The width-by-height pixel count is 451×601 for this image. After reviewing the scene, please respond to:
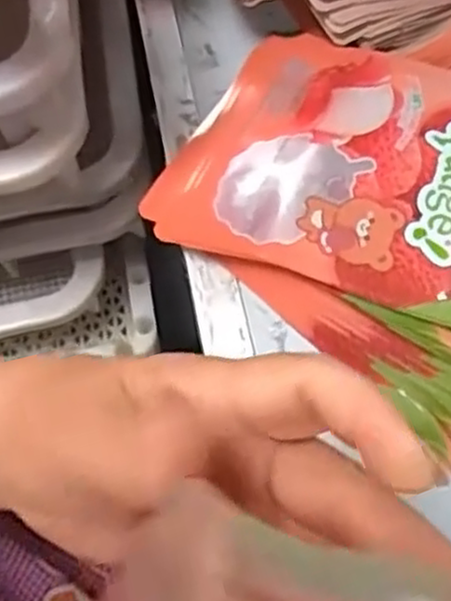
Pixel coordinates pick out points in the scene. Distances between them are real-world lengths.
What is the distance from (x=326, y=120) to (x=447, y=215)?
0.087 m

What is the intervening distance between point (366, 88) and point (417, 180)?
0.065 meters

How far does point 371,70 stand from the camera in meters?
0.415

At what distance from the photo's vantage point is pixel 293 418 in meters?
0.200

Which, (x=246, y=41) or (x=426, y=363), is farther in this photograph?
(x=246, y=41)

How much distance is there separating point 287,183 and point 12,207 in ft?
0.635

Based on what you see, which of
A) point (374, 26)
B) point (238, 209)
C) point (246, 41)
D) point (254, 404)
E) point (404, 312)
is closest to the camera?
point (254, 404)

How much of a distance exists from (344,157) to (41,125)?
17.2 centimetres

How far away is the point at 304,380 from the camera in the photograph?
0.196 m

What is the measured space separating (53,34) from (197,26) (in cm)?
13.1

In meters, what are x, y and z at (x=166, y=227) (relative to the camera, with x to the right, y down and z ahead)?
(-0.032, -0.040, 0.405)

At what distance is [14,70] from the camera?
14.13 inches

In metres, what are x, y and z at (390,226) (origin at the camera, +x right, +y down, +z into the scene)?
(0.085, -0.038, 0.373)

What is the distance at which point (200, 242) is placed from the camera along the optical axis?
38.6cm

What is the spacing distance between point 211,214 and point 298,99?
3.67 inches

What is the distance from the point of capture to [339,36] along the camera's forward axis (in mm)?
430

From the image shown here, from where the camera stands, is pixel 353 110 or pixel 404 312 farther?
pixel 353 110

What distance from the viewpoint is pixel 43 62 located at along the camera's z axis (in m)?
0.363

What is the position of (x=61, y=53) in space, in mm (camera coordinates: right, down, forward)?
(-85, -127, 376)

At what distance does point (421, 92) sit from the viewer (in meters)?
0.406

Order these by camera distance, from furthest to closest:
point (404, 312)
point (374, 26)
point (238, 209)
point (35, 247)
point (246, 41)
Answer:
point (35, 247) > point (246, 41) > point (374, 26) > point (238, 209) > point (404, 312)

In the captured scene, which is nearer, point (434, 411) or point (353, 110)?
point (434, 411)

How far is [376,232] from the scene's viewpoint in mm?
371
